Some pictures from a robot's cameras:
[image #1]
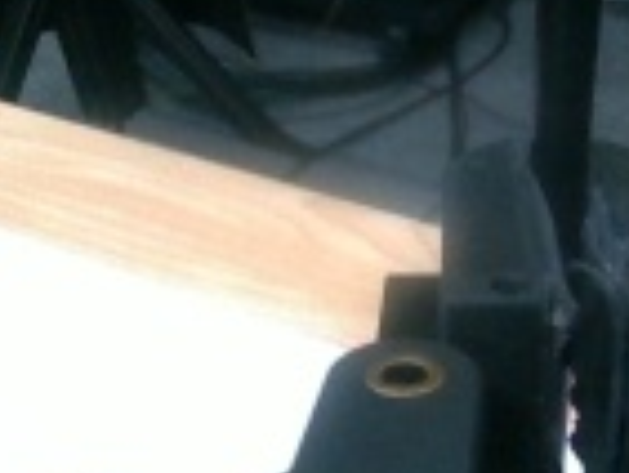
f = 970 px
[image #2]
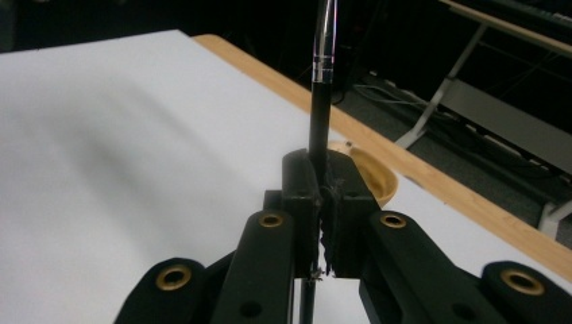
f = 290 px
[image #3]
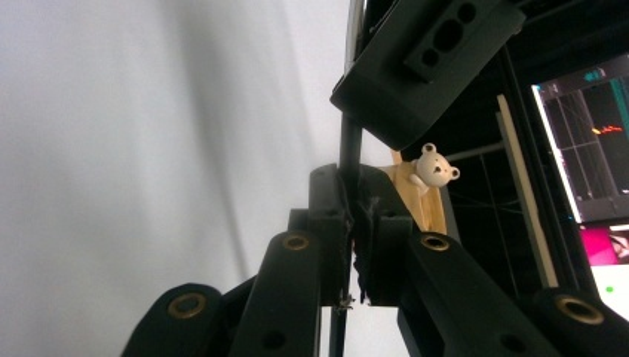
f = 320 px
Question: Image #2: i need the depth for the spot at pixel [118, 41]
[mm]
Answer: The camera is 524 mm from the spot at pixel [118, 41].

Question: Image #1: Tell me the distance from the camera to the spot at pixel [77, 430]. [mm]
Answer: Close to 348 mm.

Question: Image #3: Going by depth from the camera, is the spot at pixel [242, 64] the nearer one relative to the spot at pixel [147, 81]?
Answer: no

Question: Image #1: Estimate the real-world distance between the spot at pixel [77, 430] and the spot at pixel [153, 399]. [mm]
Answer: Looks like 26 mm.

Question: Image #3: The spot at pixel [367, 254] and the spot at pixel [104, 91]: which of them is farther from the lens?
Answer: The spot at pixel [104, 91], by depth.

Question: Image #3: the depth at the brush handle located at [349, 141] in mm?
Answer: 95 mm from the camera.

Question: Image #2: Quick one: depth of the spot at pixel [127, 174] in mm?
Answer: 319 mm from the camera.

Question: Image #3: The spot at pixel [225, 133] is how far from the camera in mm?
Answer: Close to 208 mm.

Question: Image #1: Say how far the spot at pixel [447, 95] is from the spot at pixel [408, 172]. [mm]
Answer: My estimate is 214 mm.

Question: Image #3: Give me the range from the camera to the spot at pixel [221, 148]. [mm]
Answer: Roughly 204 mm.

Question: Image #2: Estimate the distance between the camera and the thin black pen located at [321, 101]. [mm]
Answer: Roughly 93 mm from the viewpoint.

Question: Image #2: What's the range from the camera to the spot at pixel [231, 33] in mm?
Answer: Around 1519 mm.

